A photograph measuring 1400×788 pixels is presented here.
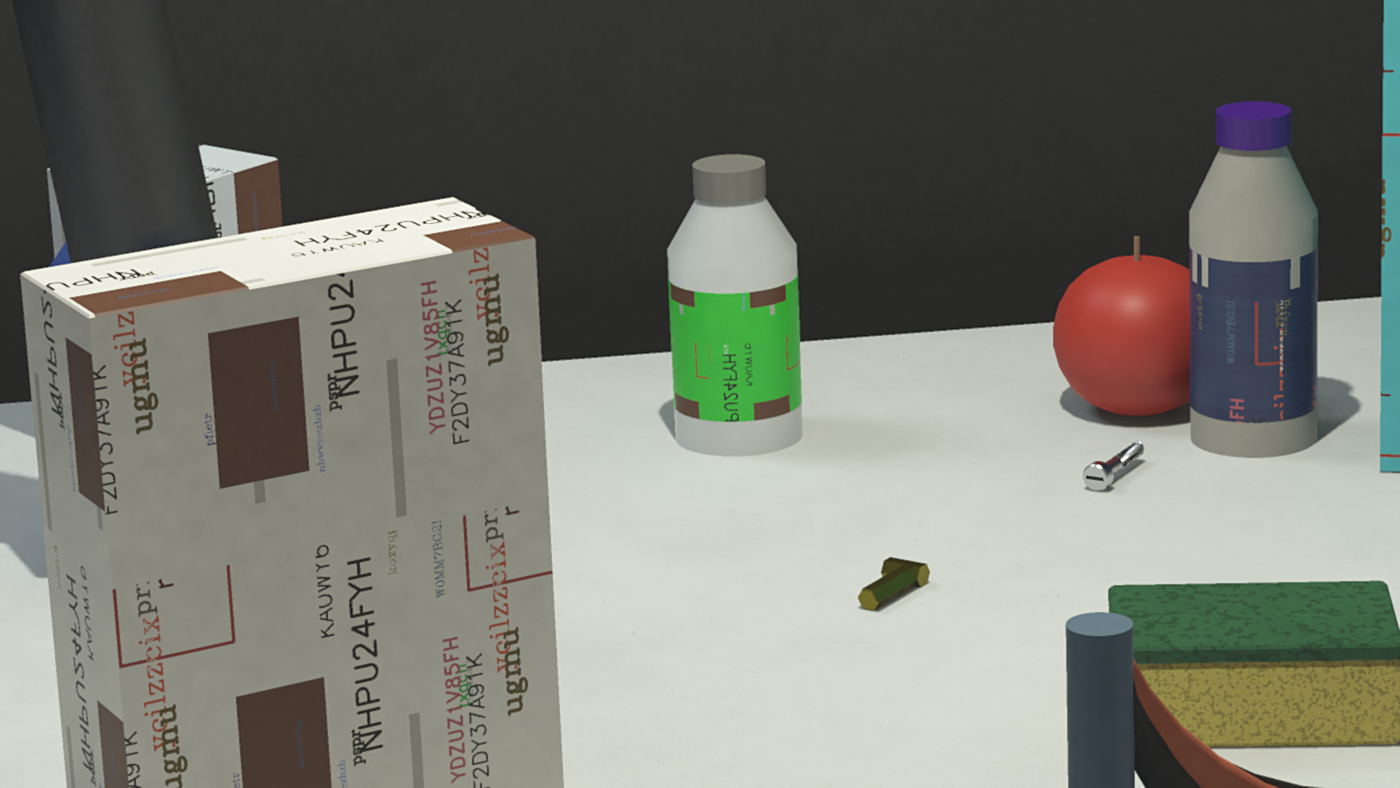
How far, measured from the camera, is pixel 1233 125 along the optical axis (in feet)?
5.641

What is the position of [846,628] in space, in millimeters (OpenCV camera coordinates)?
(54, 86, 1578)

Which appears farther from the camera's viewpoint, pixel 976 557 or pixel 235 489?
pixel 976 557

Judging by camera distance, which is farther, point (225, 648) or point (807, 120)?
point (807, 120)

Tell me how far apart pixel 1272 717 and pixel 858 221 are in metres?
0.623

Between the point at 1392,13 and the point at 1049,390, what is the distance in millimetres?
260

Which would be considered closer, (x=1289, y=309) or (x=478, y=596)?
(x=478, y=596)

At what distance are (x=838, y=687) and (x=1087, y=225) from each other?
1.879ft

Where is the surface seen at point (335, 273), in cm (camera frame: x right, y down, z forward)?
(-11.2, -3.7, 131.7)

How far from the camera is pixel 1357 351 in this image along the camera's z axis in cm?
188.0

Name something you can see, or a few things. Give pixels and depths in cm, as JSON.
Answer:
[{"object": "bottle", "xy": [1253, 292], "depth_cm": 172.6}, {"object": "bolt", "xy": [1105, 471], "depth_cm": 171.0}]

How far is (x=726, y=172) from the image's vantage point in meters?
1.751

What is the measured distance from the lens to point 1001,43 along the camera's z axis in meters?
2.015

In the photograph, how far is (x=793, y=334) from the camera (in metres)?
1.775

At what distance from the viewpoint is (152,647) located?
1319 mm

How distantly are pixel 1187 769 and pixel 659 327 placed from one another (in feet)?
3.660

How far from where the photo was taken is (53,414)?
1327 millimetres

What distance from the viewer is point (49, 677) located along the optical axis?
1.563 m
